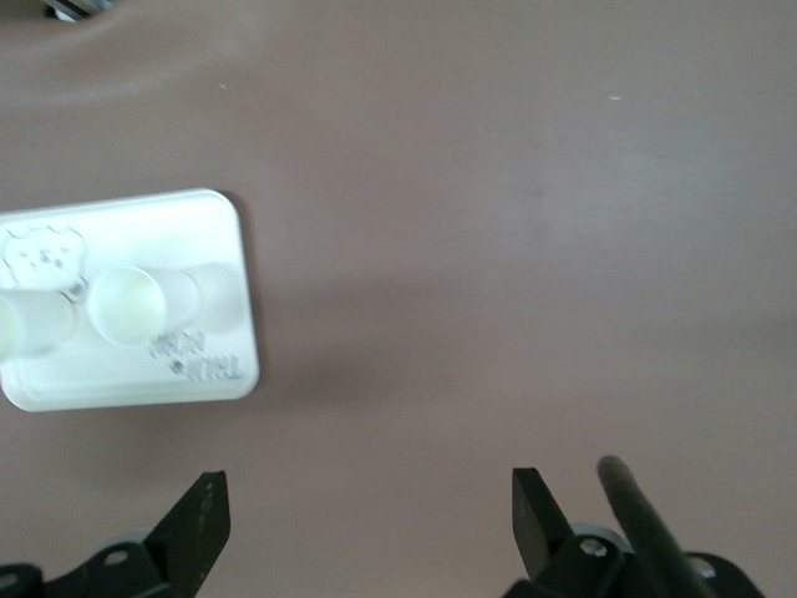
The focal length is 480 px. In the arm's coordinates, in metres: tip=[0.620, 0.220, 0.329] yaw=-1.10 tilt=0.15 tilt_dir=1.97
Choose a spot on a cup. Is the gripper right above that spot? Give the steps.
Cup: at (133, 304)
Where the gripper would land: (435, 325)
Error right in the image ≈ -0.282 m
Error up in the image ≈ 0.029 m
Image right, in the arm's axes = (cos(yaw), sin(yaw)) = (cos(-1.10), sin(-1.10)) = (0.454, -0.891)
Image up, in the arm's axes = (-sin(yaw), cos(yaw)) = (0.891, 0.454)
Move = error right × image right + error up × image up = -0.282 × (0.454, -0.891) + 0.029 × (0.891, 0.454) = (-0.102, 0.264) m
Target = tip + move = (0.620, 0.220) + (-0.102, 0.264) = (0.518, 0.484) m
Length of the move = √((-0.102)² + 0.264²) = 0.283 m
Lined up (within 0.02 m)? 0.283 ≥ 0.02, so no
